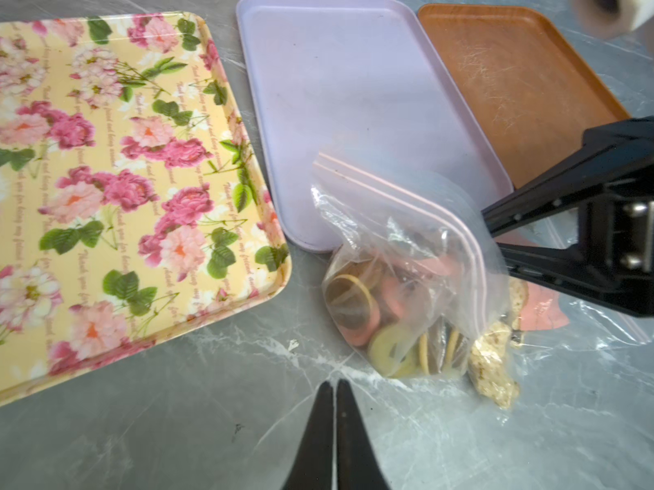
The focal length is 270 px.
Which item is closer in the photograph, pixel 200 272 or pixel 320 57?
pixel 200 272

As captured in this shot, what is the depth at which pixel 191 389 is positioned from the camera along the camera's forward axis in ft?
0.555

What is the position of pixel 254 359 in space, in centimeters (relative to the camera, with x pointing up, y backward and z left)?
(-6.9, -18.0, 4.7)

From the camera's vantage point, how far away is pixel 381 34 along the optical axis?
0.335 metres

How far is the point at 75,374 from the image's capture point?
0.494 ft

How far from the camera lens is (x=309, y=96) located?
276 mm

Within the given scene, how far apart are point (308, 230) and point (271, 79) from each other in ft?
0.537

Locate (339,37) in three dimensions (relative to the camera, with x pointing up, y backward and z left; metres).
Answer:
(0.230, -0.321, -0.015)

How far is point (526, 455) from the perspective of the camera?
0.585ft

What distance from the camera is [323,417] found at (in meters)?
0.077

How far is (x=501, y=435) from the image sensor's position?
0.594 feet

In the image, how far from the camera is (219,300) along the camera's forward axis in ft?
0.619

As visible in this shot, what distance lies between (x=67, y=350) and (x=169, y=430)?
2.95 inches

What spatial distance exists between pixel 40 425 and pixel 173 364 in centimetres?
6.7

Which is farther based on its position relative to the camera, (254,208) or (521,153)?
(521,153)

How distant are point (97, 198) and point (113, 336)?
0.313ft

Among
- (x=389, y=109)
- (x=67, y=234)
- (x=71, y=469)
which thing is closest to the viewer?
(x=71, y=469)
